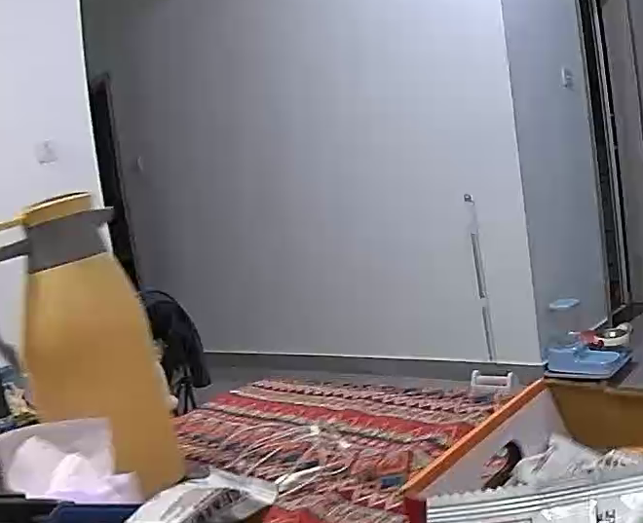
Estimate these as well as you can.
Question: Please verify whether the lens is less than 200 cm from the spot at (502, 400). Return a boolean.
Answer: True

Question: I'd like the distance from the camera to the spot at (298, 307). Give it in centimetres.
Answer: About 377.1 cm.

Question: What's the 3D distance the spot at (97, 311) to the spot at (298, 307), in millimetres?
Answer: About 3106 mm.

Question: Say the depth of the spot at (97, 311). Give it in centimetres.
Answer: About 67.3 cm.

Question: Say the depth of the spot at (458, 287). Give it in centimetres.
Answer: About 309.6 cm.

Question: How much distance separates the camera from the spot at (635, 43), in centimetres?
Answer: About 393.0 cm.

